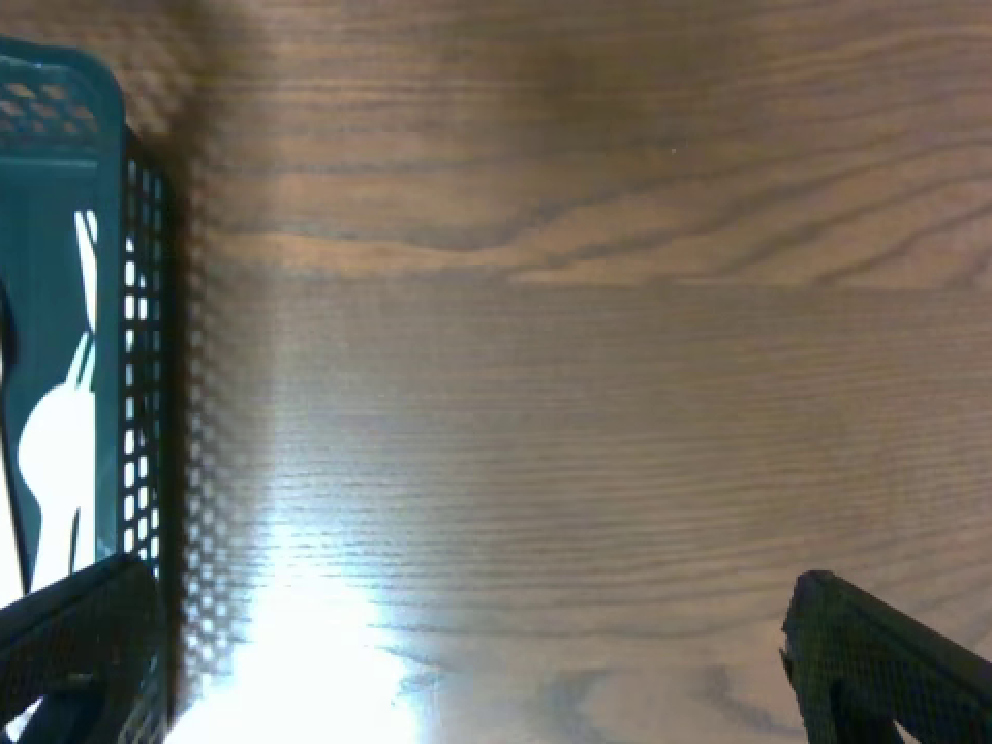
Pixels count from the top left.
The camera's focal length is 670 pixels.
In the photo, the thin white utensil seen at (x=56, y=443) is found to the left of the gripper.
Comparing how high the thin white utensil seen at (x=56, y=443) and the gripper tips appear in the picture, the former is higher.
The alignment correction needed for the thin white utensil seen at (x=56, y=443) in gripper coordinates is 7in to the left and 3in down.
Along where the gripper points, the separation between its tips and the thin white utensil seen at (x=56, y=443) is 7in.
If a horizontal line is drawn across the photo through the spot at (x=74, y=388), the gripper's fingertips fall below it.
